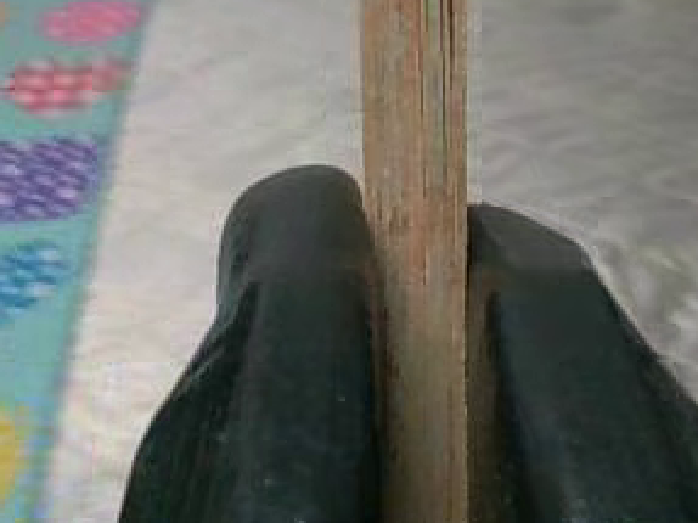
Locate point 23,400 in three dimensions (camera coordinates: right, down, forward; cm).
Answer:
(-20.6, 8.7, 63.9)

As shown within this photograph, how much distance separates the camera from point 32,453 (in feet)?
1.977

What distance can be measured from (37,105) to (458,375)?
0.935 m

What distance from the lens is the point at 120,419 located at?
0.624m

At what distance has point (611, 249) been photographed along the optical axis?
28.93 inches

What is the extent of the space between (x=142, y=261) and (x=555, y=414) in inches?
27.84

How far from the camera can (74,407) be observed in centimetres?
63.4

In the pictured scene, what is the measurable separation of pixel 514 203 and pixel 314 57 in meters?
0.329

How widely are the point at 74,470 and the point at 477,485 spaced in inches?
21.90

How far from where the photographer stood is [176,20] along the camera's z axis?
3.623ft

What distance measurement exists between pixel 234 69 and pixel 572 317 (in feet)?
3.161

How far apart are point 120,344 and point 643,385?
2.094ft

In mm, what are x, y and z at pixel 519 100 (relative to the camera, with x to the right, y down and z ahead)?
(160, -151, 925)

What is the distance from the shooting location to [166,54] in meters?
1.035

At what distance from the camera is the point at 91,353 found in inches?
26.47

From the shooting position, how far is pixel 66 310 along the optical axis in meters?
0.709

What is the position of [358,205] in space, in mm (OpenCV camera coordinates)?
(1, -5, 87)

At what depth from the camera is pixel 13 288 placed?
0.728 m
